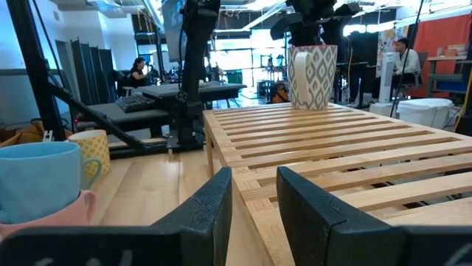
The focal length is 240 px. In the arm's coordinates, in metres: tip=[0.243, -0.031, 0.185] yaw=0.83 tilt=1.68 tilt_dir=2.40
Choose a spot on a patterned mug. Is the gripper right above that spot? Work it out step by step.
Patterned mug: at (311, 67)
Going straight down, the gripper lands at: (258, 243)
Error right in the image ≈ 0.123 m
Error up in the image ≈ 0.324 m
Image right, in the arm's axes = (cos(yaw), sin(yaw)) = (cos(0.83), sin(0.83)) = (0.675, 0.738)
Image up, in the arm's axes = (-sin(yaw), cos(yaw)) = (-0.738, 0.675)
Move = error right * image right + error up * image up = 0.123 * (0.675, 0.738) + 0.324 * (-0.738, 0.675) = (-0.156, 0.309) m
Goal = tip + move = (0.243, -0.031) + (-0.156, 0.309) = (0.087, 0.278) m
Distance to move = sqrt((-0.156)^2 + 0.309^2) = 0.346 m
Lined up (within 0.02 m)? 0.346 >= 0.02, so no
